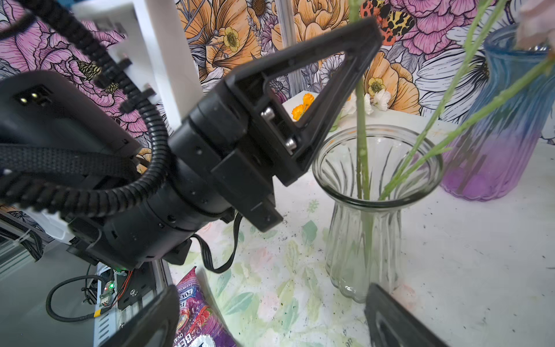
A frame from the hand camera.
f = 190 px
**Question:** Identify whether the purple vase at (x=486, y=162) is left or right of the gripper in the image.
**Answer:** right

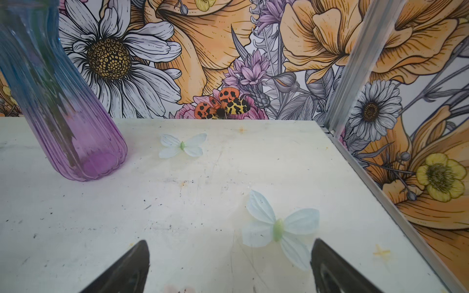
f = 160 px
**Question:** Identify whether the purple vase at (x=77, y=133) is left or right of the gripper in the image.
**Answer:** left

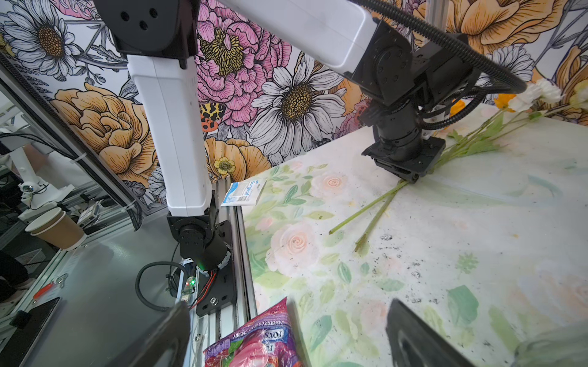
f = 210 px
**Question:** Identify whether the stem at (x=399, y=186) is left or right of the gripper in the image.
**Answer:** right

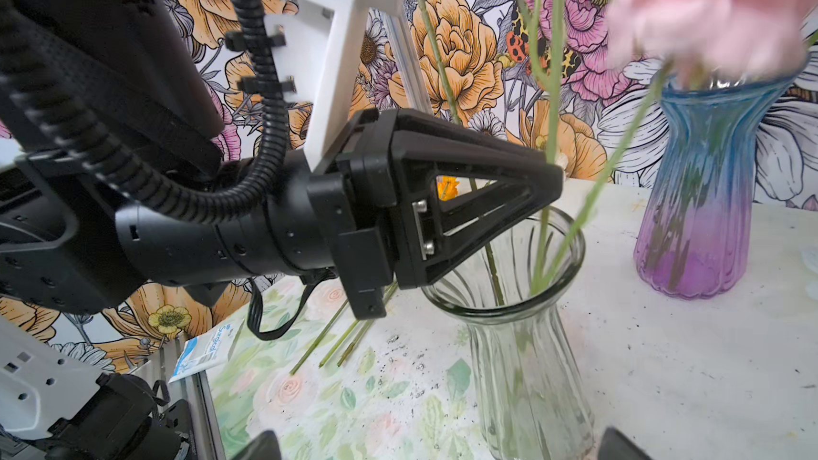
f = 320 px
**Question:** Identify whether the purple vase at (x=693, y=236) is left or right of the gripper in the image.
**Answer:** right

